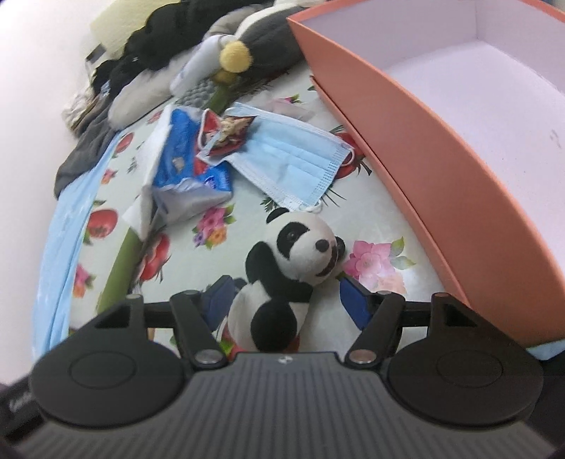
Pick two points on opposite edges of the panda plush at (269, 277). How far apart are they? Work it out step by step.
Physical span: about 4.3 cm
Edge pixels: (245, 265), (310, 299)
Apparent span = sqrt((310 - 245)^2 + (299 - 265)^2) = 73 px
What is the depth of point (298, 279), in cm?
14.4
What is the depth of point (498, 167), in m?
0.17
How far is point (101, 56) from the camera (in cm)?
133.8
